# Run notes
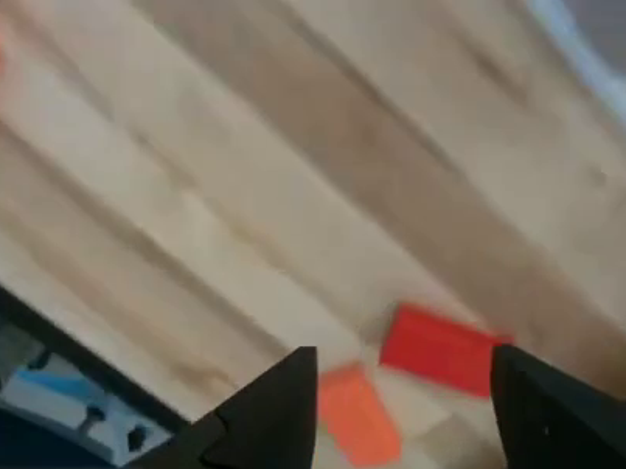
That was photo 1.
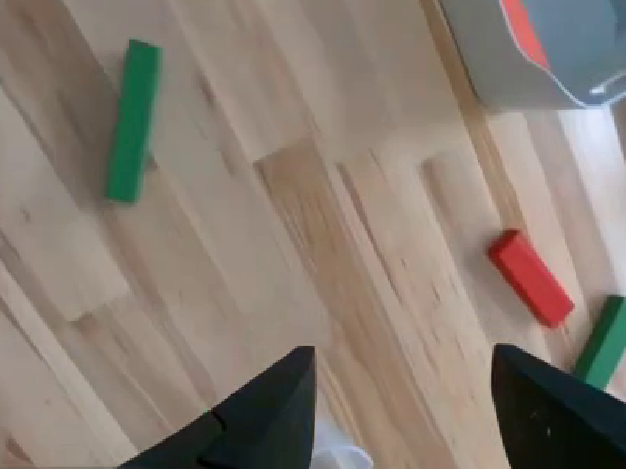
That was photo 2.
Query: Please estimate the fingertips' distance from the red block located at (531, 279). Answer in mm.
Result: 269
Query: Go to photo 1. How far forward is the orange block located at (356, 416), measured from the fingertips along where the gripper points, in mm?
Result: 150
